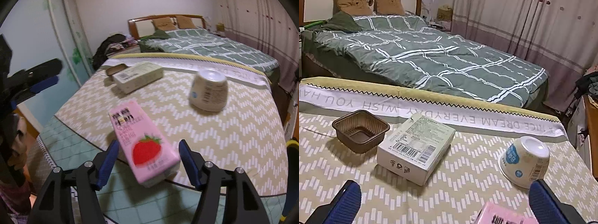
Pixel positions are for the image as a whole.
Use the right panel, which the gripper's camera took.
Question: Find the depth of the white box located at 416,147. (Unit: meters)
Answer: Approximately 0.283 meters.

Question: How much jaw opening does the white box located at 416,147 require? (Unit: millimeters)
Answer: Best guess: 79 millimeters.

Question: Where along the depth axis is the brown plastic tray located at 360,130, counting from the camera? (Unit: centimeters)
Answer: 32.6 centimeters, roughly.

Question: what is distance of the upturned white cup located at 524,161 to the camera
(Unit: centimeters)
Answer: 30.9 centimeters.

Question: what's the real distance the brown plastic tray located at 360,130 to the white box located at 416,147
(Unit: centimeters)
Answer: Around 10.8 centimeters, point to point.

